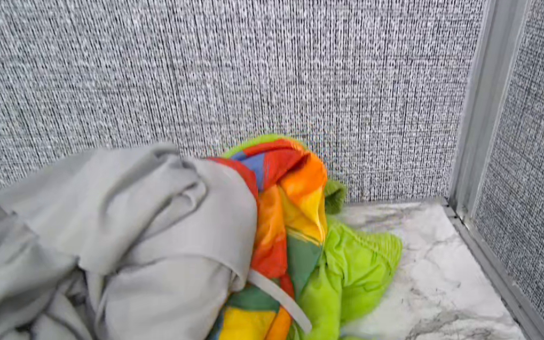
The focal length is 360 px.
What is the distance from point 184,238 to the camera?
252 millimetres

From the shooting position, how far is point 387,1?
0.44 m

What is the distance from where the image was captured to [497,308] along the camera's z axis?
325 millimetres

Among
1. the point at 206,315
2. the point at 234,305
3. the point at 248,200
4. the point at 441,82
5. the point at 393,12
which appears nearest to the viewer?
the point at 206,315

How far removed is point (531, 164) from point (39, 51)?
23.67 inches

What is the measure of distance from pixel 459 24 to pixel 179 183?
40.2 cm

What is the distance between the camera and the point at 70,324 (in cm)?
24.4

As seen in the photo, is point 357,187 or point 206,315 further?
point 357,187

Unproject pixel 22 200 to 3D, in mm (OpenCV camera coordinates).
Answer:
(-194, 26, 330)

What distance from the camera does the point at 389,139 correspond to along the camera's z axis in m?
0.51

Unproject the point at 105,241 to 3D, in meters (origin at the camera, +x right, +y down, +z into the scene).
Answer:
(-0.101, 0.044, 0.245)

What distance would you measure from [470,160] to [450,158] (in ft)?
0.12

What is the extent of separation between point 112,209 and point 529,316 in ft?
1.45

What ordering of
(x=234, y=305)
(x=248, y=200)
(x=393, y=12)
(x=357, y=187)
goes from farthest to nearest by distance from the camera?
(x=357, y=187) → (x=393, y=12) → (x=248, y=200) → (x=234, y=305)

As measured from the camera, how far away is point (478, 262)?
15.67 inches

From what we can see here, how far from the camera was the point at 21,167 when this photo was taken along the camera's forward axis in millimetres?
557

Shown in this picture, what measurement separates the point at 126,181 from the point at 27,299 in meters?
0.09

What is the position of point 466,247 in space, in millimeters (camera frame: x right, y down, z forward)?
(255, 95, 423)

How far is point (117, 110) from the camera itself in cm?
52.3

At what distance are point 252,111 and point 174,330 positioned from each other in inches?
12.72

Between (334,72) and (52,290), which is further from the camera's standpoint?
(334,72)

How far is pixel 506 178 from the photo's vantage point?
434 millimetres

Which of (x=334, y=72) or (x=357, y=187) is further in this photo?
(x=357, y=187)
